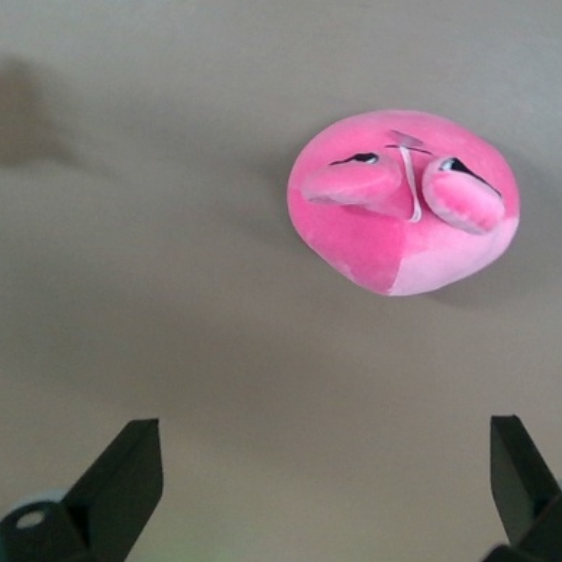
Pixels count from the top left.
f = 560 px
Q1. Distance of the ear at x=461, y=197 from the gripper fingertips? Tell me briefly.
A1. About 20.6 centimetres straight-line.

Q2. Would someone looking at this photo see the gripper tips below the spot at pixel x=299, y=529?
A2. No.

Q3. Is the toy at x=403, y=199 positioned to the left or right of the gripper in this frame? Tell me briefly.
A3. For the toy at x=403, y=199, it's right.

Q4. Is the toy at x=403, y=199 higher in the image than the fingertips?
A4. Yes.

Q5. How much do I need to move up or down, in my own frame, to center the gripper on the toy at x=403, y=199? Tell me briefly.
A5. You need 5.0 centimetres up.

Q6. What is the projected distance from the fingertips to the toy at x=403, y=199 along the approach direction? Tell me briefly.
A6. 22.0 centimetres in the pointing direction.

